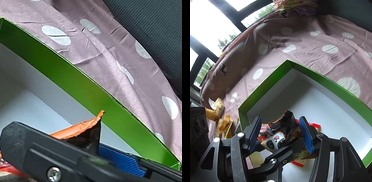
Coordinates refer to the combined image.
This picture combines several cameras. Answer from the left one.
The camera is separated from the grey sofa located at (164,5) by 0.589m.
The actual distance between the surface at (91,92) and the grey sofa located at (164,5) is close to 0.570m.
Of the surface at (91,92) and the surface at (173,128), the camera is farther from the surface at (173,128).
